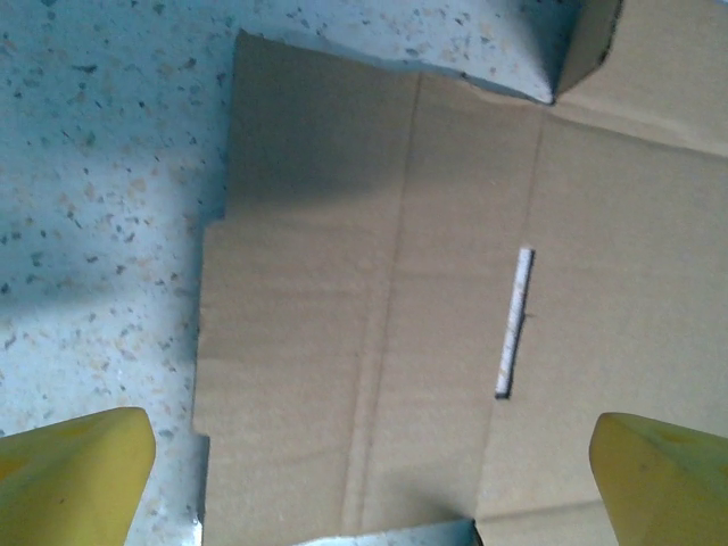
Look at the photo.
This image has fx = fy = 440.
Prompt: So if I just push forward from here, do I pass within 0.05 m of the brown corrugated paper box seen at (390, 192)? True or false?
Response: true

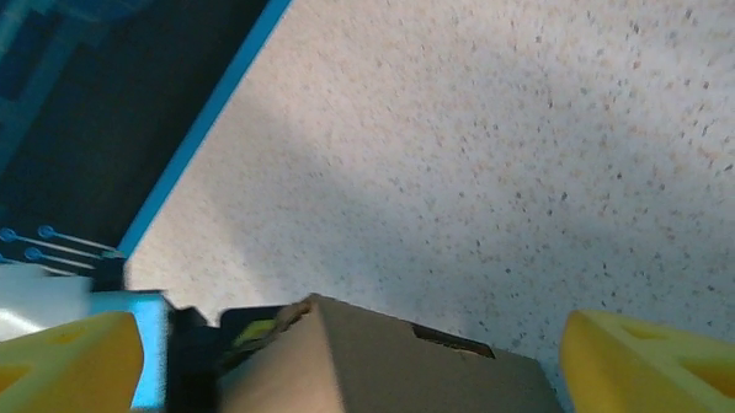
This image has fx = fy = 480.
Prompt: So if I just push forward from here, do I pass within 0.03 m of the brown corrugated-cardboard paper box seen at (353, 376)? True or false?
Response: false

